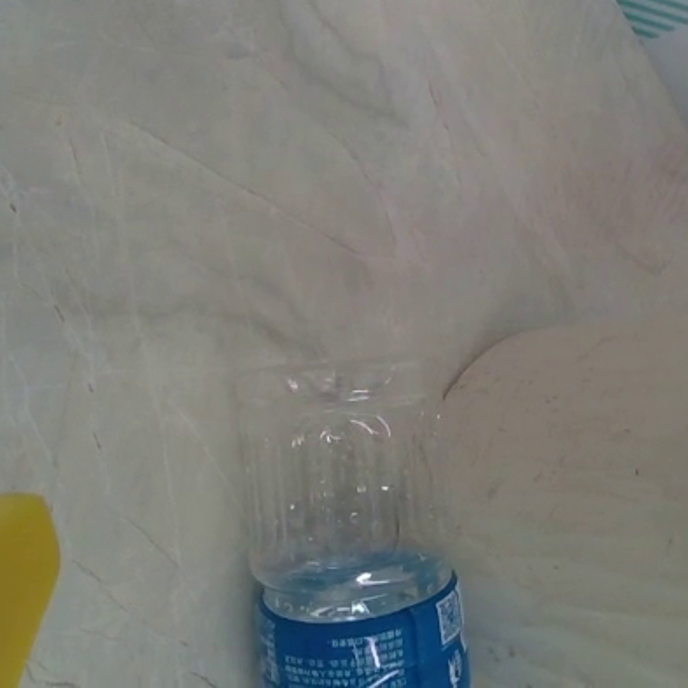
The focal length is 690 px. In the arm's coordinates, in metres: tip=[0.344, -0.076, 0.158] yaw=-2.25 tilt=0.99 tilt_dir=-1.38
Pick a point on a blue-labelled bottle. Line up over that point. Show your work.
Blue-labelled bottle: pixel (358, 599)
Going straight down, the gripper lands at: (40, 484)
Gap right in the image ≈ 0.071 m
Gap up in the image ≈ -0.032 m
Image right, in the arm's axes = (cos(yaw), sin(yaw)) = (cos(-2.25), sin(-2.25)) = (-0.628, -0.778)
Image up, in the arm's axes = (-sin(yaw), cos(yaw)) = (0.778, -0.628)
Move = gap right * image right + gap up * image up = 0.071 * (-0.628, -0.778) + (-0.032) * (0.778, -0.628) = (-0.069, -0.035) m
Target = tip + move = (0.344, -0.076) + (-0.069, -0.035) = (0.275, -0.111) m
Distance to move = sqrt((-0.069)^2 + (-0.035)^2) = 0.077 m
Lined up before the move (within 0.02 m)? 0.077 >= 0.02, so no
